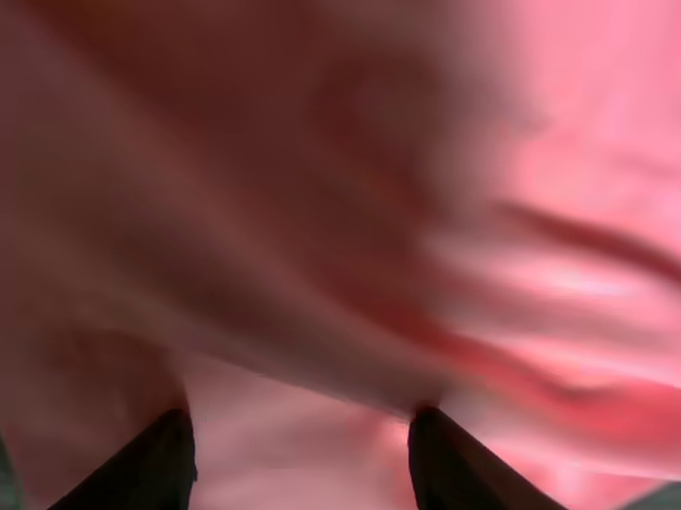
pre-approach TCP alignment for the pink cloth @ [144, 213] (millimeters): left 26 / up 44
tool tip to the pink cloth along axis (millimeters): 7
